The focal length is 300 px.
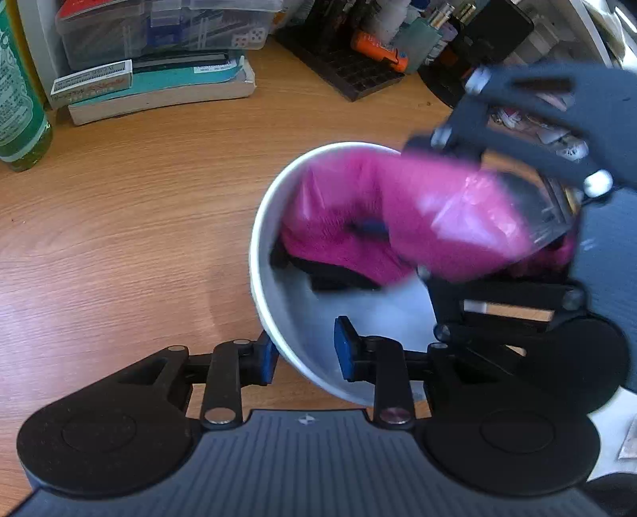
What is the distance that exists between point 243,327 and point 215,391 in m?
0.096

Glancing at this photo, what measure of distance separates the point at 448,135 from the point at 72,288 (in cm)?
21.2

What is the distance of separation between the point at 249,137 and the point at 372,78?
0.154m

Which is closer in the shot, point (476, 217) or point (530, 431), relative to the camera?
point (530, 431)

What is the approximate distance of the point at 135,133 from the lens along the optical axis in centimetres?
16.7

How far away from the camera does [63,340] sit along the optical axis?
0.127 m

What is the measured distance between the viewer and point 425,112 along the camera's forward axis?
27.7cm

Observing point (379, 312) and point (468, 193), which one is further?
point (379, 312)

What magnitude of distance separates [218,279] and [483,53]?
0.446m

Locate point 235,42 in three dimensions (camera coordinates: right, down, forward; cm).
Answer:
(-6.3, -18.8, 18.3)

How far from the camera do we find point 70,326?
131 millimetres

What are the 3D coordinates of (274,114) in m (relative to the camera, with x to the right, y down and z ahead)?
(-0.030, -0.123, 0.208)

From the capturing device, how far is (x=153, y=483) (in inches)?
1.54

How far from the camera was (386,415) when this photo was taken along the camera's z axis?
64 millimetres

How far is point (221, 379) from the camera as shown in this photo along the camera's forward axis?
0.259ft

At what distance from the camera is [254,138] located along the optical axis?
198mm

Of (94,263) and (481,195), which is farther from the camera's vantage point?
(94,263)

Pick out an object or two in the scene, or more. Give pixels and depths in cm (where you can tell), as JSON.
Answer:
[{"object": "black gridded tray", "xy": [342, 68], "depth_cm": 23.7}, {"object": "round white bowl", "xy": [275, 302]}, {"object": "green translucent bottle", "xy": [20, 111]}]
